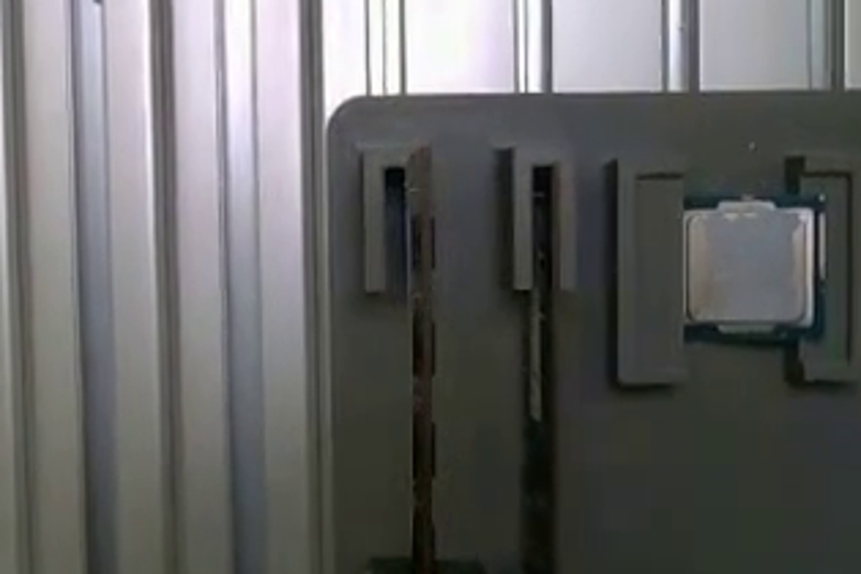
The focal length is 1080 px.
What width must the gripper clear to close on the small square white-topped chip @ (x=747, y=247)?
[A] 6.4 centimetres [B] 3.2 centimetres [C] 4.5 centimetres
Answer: B
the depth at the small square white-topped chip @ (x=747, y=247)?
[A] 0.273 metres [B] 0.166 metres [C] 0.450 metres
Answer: A
